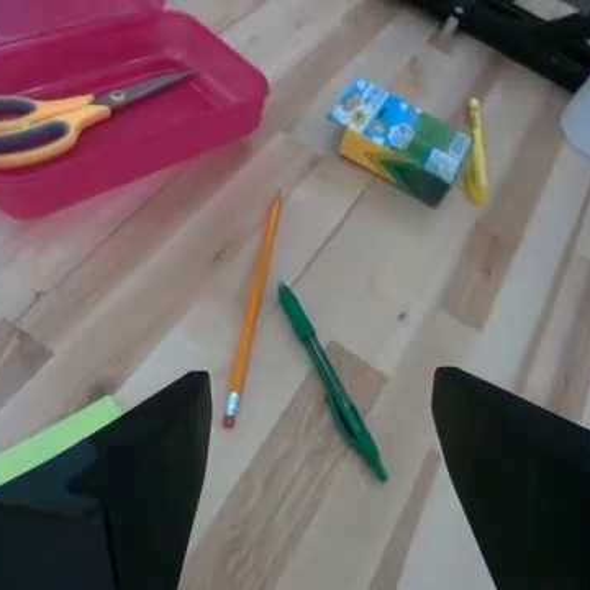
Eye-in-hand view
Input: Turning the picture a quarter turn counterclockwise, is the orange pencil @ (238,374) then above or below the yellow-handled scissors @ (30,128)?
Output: above
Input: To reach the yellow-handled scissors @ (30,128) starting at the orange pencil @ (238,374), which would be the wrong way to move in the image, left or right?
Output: right
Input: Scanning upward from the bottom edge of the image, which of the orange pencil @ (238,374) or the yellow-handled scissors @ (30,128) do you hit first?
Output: the orange pencil
